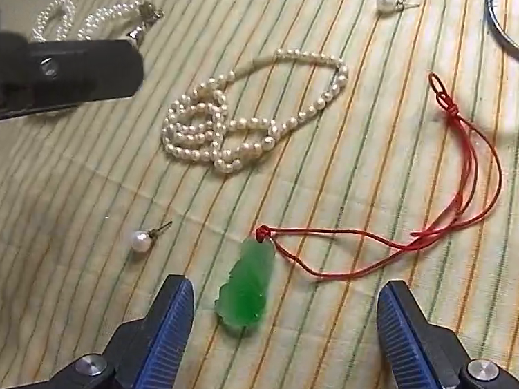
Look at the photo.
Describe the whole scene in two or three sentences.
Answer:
Several pieces of jewellery are spread out on a pale cloth with thin orange and green stripes. A carved green pendant on a red cord lies near the middle, with a string of pearl-like beads above it and a stud with a white bead to its left. Dark gripper fingers with ridged blue-grey pads reach in from the bottom of the view, and another dark part juts in at the upper left.
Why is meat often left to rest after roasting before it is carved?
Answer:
Resting helps the meat hold on to its juices when it is cut.
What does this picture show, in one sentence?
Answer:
A robot gripper is positioned over a striped cloth with a green pendant on a red cord, strings of white beads that look like pearls, and a pearl-like stud earring.
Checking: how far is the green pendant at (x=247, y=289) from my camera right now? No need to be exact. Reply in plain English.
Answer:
That's 0.14 m.
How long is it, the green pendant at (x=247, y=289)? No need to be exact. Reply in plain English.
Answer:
Looks like 0.03 m.
